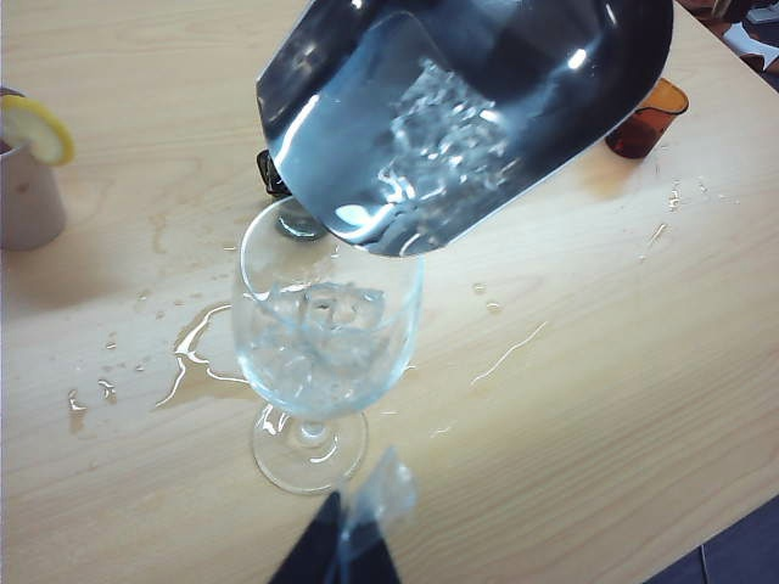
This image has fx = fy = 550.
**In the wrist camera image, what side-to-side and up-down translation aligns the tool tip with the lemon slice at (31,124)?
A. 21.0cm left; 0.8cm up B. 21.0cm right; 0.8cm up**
A

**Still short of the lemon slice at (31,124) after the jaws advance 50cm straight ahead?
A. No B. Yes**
A

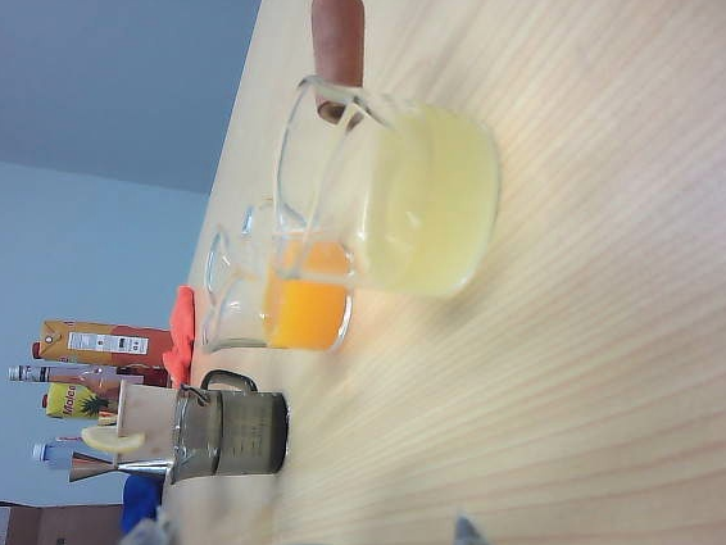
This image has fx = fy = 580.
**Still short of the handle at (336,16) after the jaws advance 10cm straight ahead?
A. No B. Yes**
B

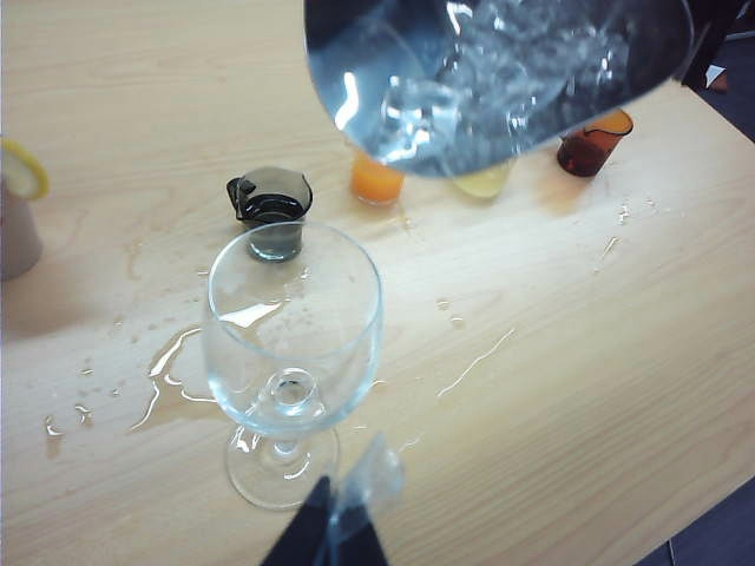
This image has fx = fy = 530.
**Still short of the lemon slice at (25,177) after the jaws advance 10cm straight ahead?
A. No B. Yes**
B

